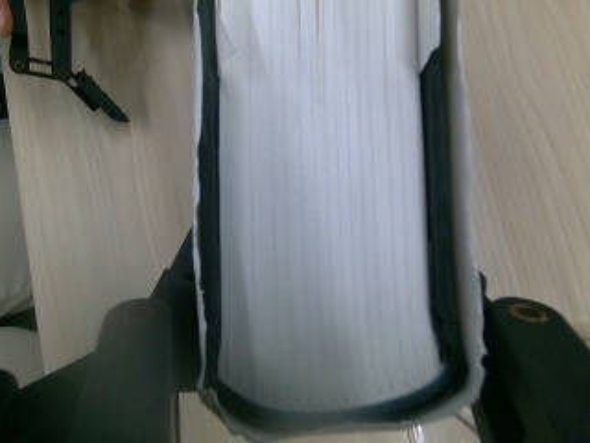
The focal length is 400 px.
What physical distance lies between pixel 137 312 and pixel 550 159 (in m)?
0.30

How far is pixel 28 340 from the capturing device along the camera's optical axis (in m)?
0.37

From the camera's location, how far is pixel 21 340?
37.1 centimetres

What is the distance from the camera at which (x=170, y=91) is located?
0.925ft

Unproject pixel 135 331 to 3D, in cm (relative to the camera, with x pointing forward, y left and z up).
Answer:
(6.4, 2.6, -1.8)

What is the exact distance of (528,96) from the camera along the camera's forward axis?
0.956ft

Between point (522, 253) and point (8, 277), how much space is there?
43.8 cm

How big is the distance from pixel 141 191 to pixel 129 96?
0.07 meters

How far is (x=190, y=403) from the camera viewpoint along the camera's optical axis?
252 mm

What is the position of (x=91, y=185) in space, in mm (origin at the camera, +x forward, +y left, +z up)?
(268, 141, 25)

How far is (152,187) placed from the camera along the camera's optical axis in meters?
0.27

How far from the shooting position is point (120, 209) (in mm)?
267

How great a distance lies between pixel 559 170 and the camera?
11.24 inches

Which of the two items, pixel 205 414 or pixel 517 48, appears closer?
pixel 205 414

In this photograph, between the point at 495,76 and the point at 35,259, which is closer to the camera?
the point at 35,259

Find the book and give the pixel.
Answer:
(323, 185)

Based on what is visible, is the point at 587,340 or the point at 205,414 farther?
the point at 587,340
